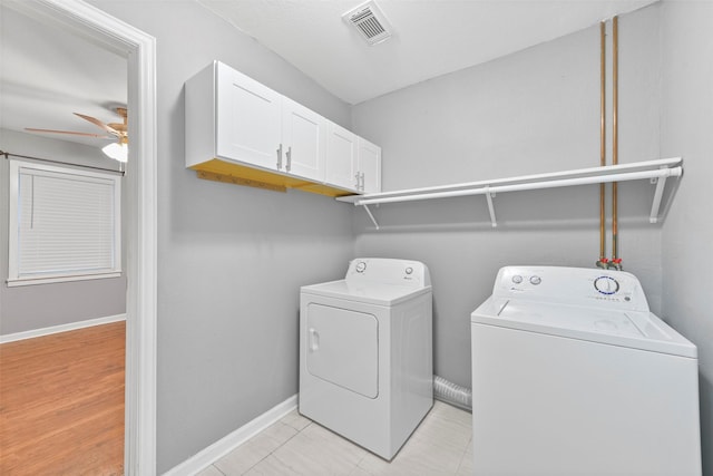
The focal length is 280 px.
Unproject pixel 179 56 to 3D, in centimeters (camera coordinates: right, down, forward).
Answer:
(-91, -93, 144)

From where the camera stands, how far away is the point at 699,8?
1063 millimetres

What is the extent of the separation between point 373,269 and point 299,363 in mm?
893

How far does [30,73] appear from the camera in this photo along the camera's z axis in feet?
7.27

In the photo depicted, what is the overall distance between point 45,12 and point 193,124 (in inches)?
23.1

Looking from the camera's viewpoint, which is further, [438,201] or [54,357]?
[54,357]

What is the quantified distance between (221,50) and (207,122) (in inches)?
24.4

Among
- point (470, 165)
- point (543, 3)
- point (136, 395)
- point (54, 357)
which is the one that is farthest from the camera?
point (54, 357)

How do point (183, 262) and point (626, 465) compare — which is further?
point (183, 262)

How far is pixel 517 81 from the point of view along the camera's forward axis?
1.90 meters

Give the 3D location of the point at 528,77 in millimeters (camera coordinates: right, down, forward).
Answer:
(1146, -1068, 1867)

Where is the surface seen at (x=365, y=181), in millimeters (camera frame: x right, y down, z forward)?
(77, -462, 2279)

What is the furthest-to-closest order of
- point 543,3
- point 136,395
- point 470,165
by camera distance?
point 470,165 > point 543,3 > point 136,395

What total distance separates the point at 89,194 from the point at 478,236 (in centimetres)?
500

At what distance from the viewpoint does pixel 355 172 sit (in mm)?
2172

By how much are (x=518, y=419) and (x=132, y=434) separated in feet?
5.55

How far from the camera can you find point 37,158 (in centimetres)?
352

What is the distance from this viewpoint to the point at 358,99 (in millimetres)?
2586

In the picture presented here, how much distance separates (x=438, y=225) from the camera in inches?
86.1

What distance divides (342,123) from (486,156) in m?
1.29

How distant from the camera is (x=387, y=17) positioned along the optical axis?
5.34 ft

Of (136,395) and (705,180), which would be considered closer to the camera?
(705,180)

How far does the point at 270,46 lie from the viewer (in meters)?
1.89
